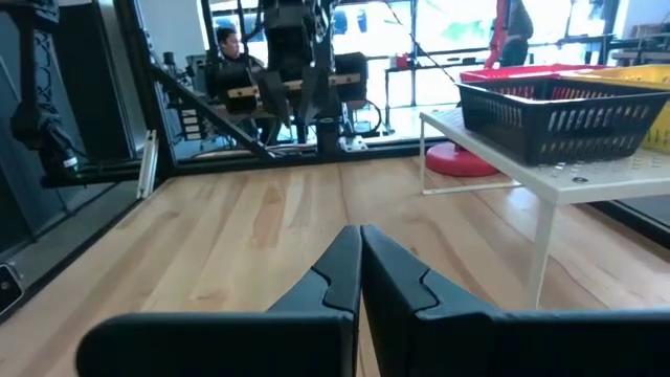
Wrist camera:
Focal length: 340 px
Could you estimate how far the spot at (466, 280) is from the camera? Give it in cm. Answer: 36.1 centimeters.
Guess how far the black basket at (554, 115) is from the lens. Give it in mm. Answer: 245 millimeters.
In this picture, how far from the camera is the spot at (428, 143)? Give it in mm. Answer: 767 millimeters.
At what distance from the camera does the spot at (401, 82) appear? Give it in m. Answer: 3.535 meters.
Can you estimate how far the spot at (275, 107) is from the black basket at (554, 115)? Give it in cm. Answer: 28.9 centimeters.
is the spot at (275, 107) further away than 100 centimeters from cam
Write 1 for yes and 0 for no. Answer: 0
